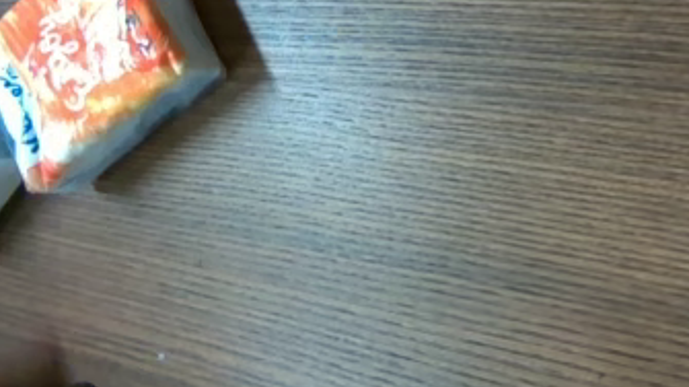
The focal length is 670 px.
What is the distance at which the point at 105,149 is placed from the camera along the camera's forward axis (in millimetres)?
215

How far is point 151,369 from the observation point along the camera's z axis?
0.770 feet

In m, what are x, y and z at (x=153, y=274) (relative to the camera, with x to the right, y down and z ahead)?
(-0.062, 0.027, 0.232)

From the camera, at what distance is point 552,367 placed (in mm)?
168

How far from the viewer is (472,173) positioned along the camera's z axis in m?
0.175

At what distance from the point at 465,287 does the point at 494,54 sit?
6.2 cm

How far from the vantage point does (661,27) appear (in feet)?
0.490

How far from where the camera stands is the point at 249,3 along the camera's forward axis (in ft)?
0.677

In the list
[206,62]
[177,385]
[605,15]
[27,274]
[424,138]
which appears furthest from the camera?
[27,274]

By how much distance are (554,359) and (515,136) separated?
0.058m

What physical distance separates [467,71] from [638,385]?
0.297 feet

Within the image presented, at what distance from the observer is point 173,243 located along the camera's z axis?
0.227 metres

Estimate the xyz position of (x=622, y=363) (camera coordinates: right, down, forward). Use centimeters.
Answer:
(6.9, 4.2, 15.9)

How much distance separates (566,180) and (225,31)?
0.114 metres

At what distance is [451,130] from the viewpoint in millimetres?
177

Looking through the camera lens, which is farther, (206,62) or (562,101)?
(206,62)

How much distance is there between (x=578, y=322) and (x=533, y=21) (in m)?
0.077

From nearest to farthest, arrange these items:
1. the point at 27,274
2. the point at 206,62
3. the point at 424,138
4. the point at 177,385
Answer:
1. the point at 424,138
2. the point at 206,62
3. the point at 177,385
4. the point at 27,274

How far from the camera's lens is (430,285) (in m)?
0.183

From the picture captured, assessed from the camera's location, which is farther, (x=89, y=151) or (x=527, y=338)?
(x=89, y=151)

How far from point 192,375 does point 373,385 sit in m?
0.066

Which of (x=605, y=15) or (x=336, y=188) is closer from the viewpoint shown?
(x=605, y=15)

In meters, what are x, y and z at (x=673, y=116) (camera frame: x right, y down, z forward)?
(0.078, -0.018, 0.149)
